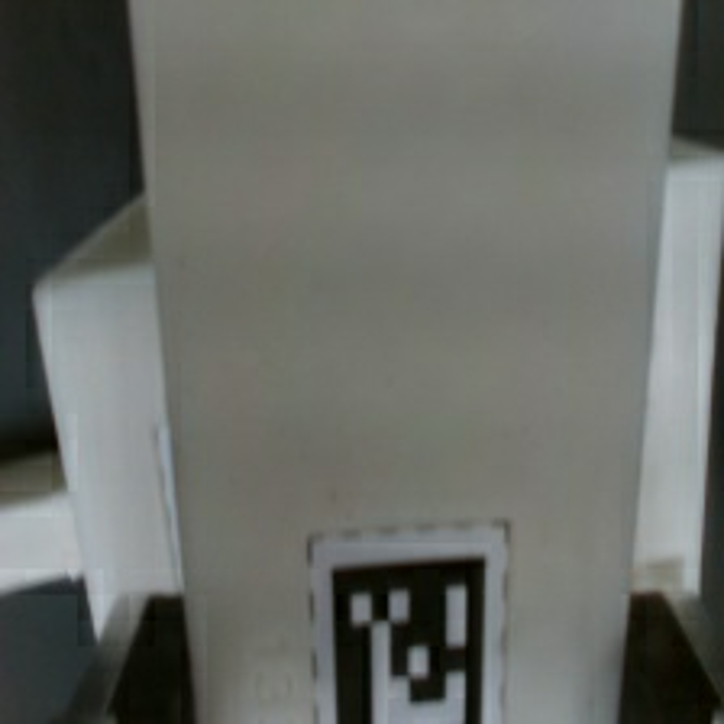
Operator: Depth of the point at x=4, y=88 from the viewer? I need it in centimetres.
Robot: Roughly 20.8 centimeters.
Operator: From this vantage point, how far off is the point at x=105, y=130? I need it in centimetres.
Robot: Roughly 21.3 centimeters.
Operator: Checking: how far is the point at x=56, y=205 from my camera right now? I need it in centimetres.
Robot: Roughly 21.8 centimeters.
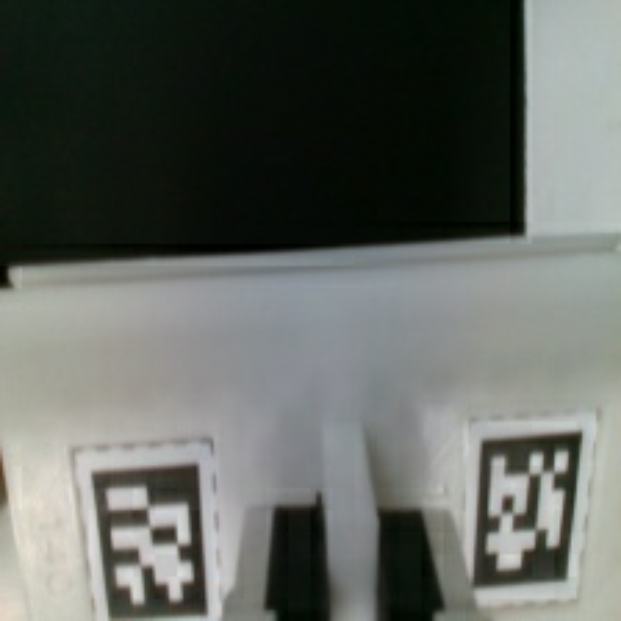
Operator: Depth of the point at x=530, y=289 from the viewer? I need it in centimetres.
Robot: Roughly 7.6 centimeters.
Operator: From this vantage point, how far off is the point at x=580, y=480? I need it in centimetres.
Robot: Roughly 8.2 centimeters.
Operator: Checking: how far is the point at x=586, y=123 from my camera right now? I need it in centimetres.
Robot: Roughly 14.0 centimeters.
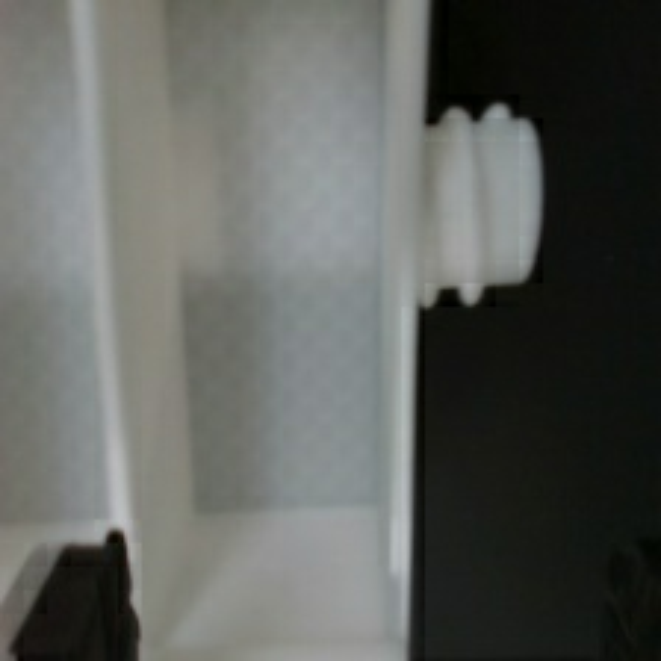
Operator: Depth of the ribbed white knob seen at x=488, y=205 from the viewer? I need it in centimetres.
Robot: Roughly 9.5 centimeters.
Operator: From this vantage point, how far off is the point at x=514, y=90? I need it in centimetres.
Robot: Roughly 12.8 centimeters.
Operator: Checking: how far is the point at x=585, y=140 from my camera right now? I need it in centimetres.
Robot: Roughly 13.0 centimeters.
